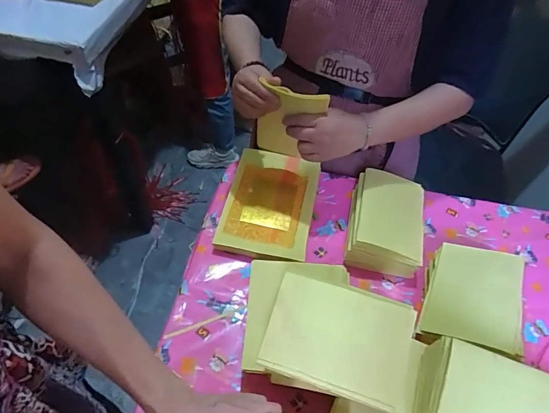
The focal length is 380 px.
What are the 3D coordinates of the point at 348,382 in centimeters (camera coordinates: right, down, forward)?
(8.4, 20.0, 43.8)

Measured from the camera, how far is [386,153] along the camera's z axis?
79.5 centimetres

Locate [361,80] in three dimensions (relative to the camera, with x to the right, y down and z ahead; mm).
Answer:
(154, -223, 683)

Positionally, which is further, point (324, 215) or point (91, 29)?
point (91, 29)

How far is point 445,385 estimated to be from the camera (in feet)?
1.419

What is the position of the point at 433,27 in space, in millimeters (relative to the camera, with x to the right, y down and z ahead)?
(281, -317, 679)

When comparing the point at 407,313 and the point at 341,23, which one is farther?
the point at 341,23

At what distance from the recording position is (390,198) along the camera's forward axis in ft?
2.250

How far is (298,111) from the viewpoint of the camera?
1.958ft

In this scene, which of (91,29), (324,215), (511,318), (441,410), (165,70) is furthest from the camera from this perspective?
(165,70)

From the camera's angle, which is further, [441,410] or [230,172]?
[230,172]

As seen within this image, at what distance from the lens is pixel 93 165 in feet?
3.969

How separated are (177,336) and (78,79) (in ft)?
2.363

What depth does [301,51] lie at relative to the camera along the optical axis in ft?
2.347

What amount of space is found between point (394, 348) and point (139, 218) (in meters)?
1.233

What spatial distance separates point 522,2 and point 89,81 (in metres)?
1.171

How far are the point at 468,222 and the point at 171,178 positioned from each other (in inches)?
50.05

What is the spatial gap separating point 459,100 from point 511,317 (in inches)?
13.31

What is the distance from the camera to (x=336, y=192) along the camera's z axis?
30.46 inches

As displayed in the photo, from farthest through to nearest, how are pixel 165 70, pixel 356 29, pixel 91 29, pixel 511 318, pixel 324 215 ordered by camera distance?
pixel 165 70 → pixel 91 29 → pixel 324 215 → pixel 356 29 → pixel 511 318

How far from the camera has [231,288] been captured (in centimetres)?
64.8

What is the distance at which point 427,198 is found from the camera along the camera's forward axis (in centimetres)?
76.3

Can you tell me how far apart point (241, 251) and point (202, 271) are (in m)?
0.075
